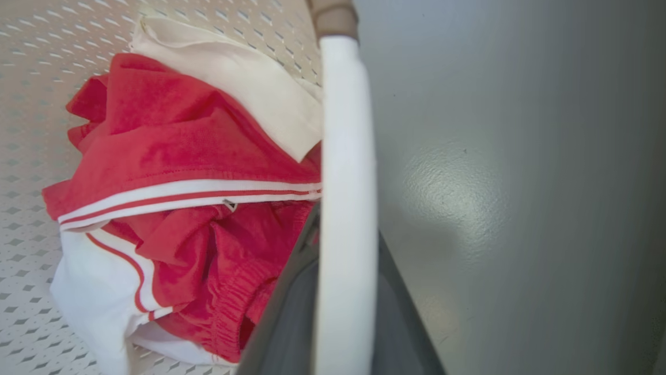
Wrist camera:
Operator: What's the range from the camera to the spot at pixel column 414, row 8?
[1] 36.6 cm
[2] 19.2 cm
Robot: [2] 19.2 cm
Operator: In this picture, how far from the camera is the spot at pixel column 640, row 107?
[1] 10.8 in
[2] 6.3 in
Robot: [2] 6.3 in
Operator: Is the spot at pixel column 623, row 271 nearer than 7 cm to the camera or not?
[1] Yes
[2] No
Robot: [2] No
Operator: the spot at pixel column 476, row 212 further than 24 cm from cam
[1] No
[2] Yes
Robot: [1] No
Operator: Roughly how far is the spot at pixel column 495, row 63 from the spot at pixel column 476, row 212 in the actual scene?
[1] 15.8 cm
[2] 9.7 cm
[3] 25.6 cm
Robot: [2] 9.7 cm
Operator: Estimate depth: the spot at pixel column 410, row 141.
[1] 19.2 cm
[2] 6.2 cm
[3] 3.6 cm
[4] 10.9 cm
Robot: [1] 19.2 cm
